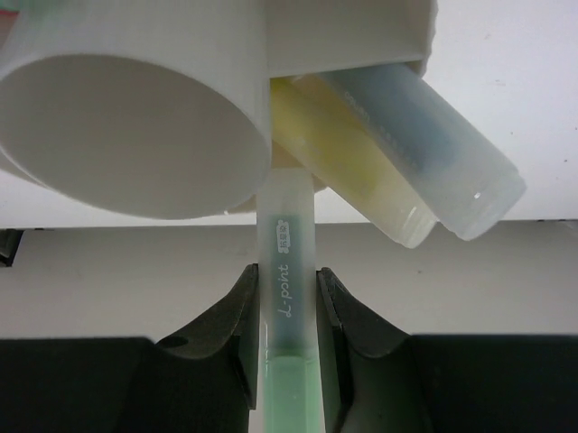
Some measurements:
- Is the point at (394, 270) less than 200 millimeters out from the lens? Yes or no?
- No
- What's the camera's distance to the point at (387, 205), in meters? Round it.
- 0.12 meters or so.
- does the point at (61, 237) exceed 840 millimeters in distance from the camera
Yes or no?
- No
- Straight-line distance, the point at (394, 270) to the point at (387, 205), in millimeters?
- About 347 millimeters, straight-line.
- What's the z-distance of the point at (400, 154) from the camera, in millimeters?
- Roughly 100 millimeters from the viewpoint.
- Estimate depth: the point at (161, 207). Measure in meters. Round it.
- Approximately 0.11 meters.
